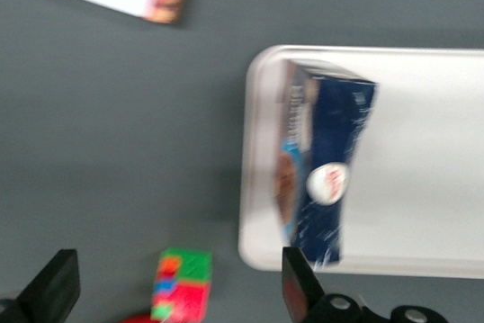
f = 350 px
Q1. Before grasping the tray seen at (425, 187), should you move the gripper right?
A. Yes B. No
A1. A.

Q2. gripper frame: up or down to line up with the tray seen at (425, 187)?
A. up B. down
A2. B.

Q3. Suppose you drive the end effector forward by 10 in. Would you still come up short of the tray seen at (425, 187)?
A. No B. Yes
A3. A.

